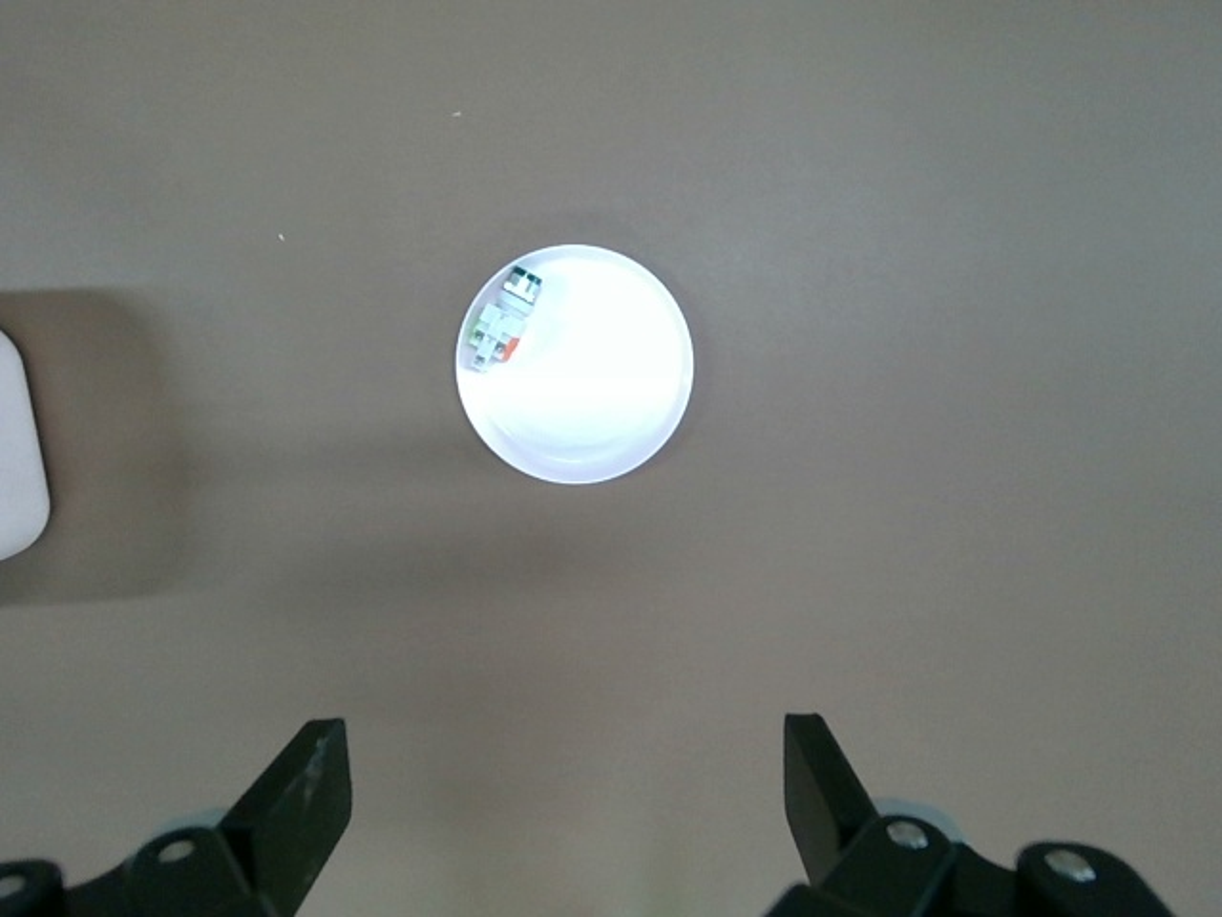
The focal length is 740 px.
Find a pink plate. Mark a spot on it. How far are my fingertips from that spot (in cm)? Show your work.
Where the fingertips would meet: pixel (566, 730), depth ≈ 16.4 cm
Pink plate: pixel (590, 381), depth ≈ 58.9 cm
Ahead = object depth - fingertip depth = 58.9 - 16.4 = 42.5 cm
Right of the fingertips ≈ -0.8 cm
Down from the fingertips ≈ -12.4 cm
Distance = √(ahead² + right² + down²) = √(42.5² + (-0.8)² + (-12.4)²) = 44.3 cm
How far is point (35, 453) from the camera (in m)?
0.59
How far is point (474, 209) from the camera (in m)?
0.57
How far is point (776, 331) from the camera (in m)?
0.58
